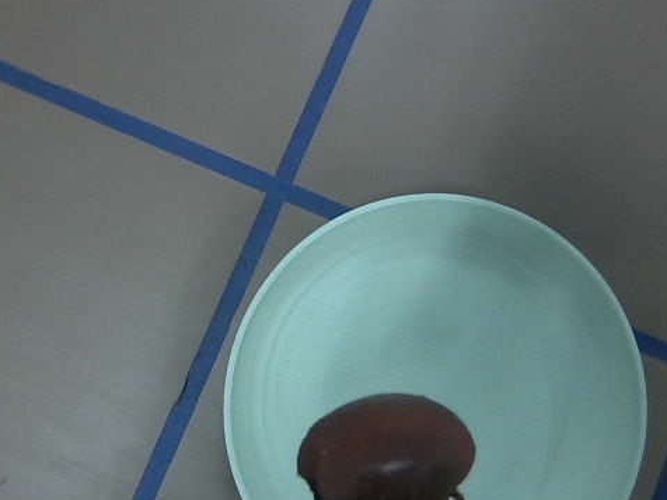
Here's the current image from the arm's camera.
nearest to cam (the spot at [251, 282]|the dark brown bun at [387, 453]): the dark brown bun at [387, 453]
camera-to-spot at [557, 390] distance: 0.32 metres
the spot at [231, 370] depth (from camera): 0.29 metres
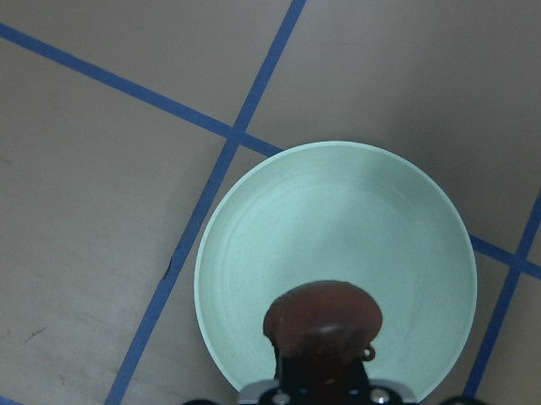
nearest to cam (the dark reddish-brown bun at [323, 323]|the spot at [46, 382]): the dark reddish-brown bun at [323, 323]
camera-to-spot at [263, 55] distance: 0.33 metres
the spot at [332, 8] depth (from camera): 0.34 metres
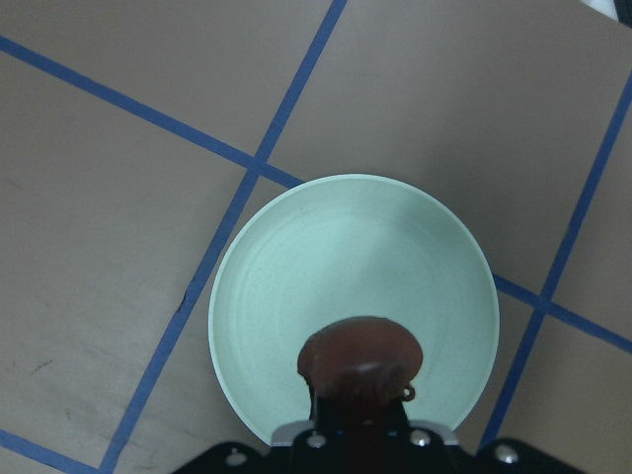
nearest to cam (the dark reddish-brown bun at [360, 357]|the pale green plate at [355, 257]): the dark reddish-brown bun
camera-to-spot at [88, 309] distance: 0.31 metres
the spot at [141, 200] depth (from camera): 0.32 metres
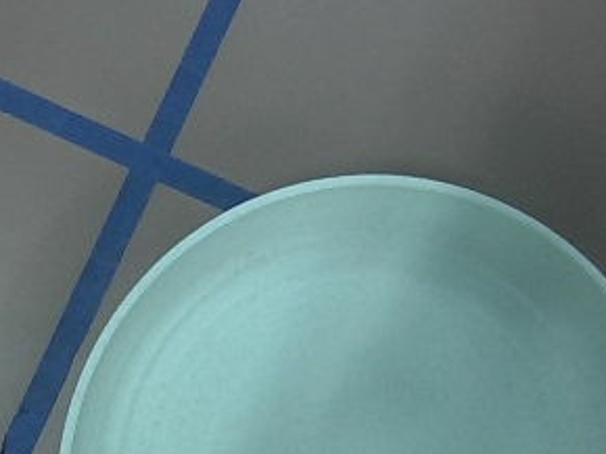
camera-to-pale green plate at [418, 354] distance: 0.32 metres
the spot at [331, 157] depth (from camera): 0.33 metres
